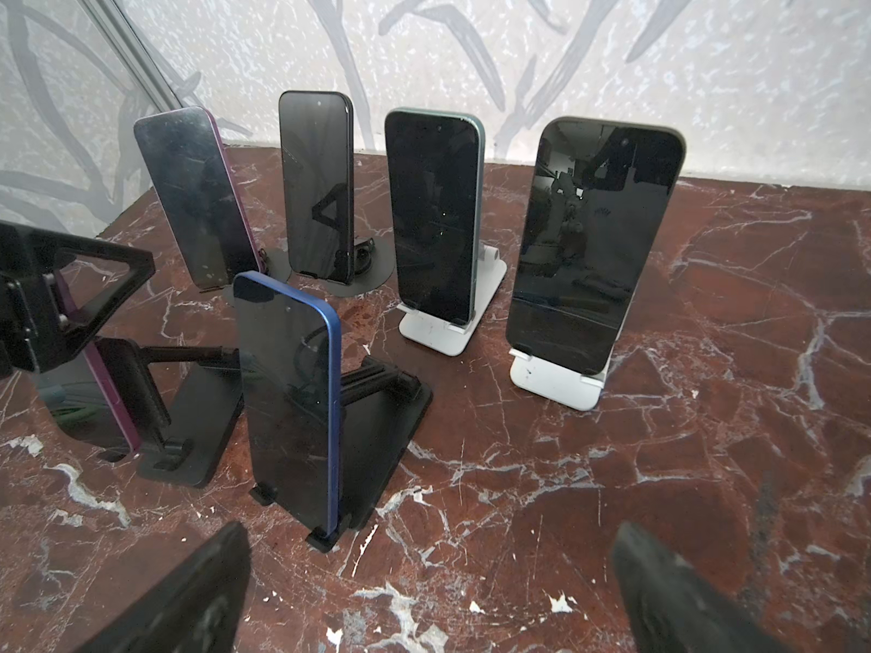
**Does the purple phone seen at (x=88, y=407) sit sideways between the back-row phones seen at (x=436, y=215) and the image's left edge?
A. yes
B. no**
A.

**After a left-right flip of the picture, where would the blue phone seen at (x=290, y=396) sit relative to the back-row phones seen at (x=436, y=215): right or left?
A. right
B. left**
A.

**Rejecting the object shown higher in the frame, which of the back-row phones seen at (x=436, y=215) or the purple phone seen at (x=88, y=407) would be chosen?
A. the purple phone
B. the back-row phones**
A.

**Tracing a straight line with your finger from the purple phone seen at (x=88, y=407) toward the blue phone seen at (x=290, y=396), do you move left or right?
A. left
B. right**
B.

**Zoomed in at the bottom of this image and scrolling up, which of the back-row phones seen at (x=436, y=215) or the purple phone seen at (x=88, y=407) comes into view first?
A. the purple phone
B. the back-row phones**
A.

